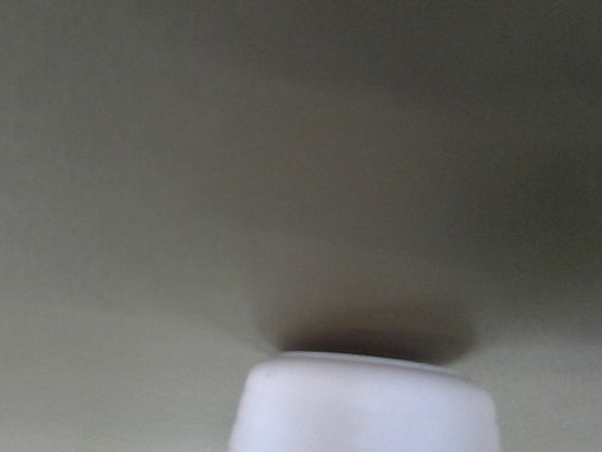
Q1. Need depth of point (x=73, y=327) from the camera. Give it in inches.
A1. Around 6in.

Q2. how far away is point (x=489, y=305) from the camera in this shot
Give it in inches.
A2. Close to 4in.

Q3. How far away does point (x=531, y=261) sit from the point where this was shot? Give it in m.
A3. Roughly 0.09m.

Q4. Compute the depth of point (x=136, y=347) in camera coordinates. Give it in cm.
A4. 15cm or so.

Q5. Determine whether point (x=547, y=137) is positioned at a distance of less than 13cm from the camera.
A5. yes

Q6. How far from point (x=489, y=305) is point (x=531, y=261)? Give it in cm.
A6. Looks like 2cm.

